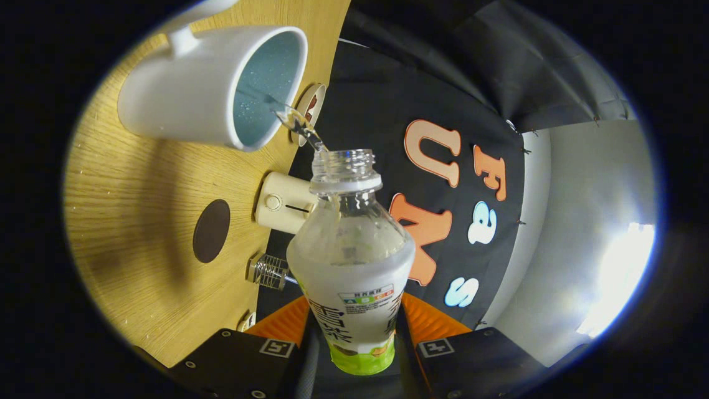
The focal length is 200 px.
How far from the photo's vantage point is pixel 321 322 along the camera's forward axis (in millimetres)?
99

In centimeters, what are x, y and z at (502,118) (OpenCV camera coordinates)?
(92.8, -60.5, 94.1)

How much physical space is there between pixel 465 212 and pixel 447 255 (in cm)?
22.9

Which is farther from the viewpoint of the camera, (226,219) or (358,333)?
(226,219)

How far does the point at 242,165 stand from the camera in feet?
0.902

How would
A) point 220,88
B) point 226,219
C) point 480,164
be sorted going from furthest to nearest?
point 480,164, point 226,219, point 220,88

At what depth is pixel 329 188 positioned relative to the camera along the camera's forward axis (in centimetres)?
8.4

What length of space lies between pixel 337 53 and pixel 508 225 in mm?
1341

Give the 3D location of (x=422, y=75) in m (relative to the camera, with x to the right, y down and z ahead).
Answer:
(0.316, -0.686, 0.764)

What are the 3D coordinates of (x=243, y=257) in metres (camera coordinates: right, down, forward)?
(-0.238, 0.138, 0.374)

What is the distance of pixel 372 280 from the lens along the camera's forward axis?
75 millimetres

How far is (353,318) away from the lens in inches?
3.36

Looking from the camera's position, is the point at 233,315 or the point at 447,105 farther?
the point at 447,105

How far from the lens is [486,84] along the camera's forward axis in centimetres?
70.3

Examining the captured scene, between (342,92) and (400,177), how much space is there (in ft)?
1.446

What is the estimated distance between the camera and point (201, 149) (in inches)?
6.15

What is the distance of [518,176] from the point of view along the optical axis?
100.1 cm

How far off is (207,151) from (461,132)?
0.990 meters

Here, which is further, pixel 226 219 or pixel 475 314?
pixel 475 314

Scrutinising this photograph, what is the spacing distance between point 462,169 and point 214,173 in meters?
0.899

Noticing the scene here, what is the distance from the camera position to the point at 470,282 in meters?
0.827

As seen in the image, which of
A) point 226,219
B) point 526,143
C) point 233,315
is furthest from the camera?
point 526,143

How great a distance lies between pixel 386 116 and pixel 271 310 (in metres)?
0.948
